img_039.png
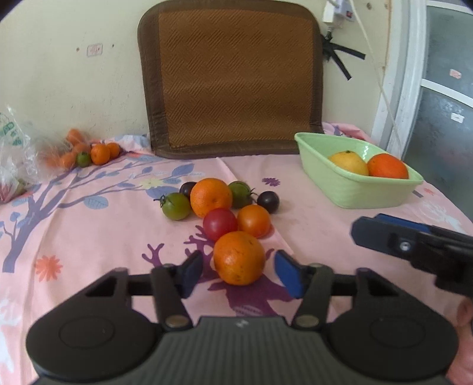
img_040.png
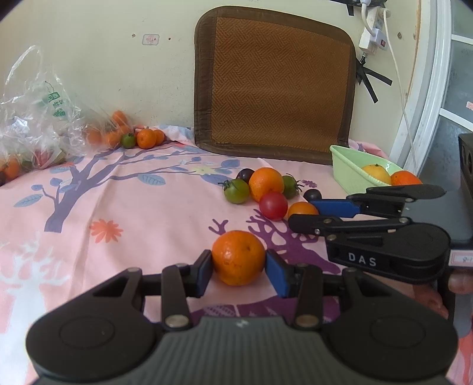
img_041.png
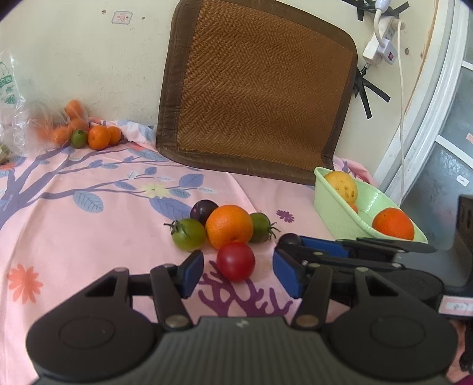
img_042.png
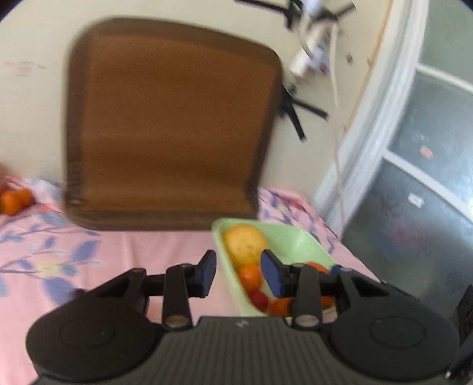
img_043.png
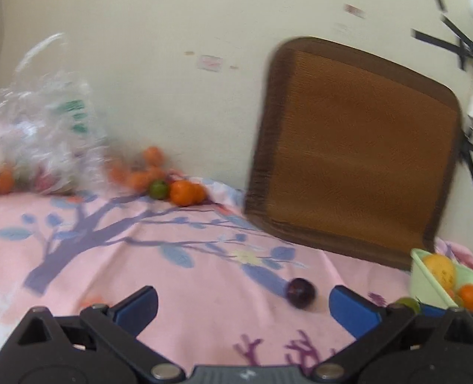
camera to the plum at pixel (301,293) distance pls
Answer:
About 22.3 cm.
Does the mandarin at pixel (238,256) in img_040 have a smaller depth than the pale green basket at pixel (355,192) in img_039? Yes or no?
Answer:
Yes.
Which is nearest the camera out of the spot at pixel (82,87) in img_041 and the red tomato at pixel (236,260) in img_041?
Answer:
The red tomato at pixel (236,260) in img_041.
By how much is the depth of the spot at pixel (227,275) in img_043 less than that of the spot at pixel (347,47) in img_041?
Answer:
8.2 cm.
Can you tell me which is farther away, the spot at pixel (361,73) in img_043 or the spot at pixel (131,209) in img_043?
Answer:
The spot at pixel (361,73) in img_043.
